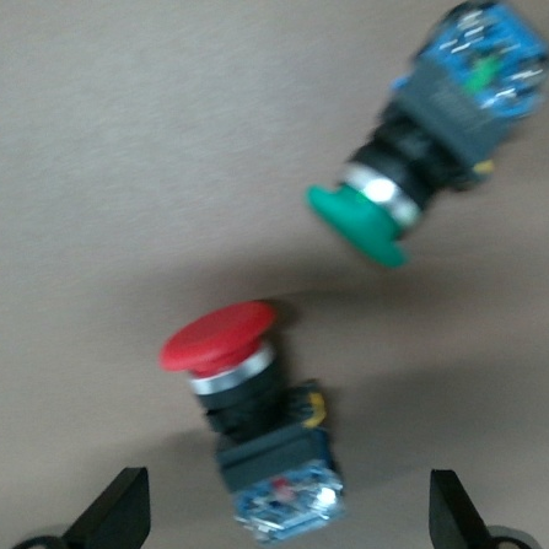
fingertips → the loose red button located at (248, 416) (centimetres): 3
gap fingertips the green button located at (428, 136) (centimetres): 12
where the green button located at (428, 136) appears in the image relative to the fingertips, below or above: above
